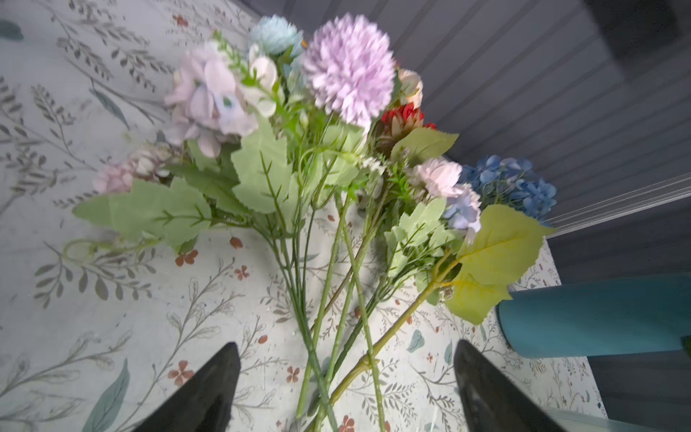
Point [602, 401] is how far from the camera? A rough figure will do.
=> 55cm, roughly.
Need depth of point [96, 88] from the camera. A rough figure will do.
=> Somewhere near 20cm.
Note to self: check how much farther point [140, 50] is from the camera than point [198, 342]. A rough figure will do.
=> Something like 6cm.
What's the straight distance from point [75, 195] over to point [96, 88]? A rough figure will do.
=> The distance is about 9cm.
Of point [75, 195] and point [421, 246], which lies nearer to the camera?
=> The closer one is point [75, 195].
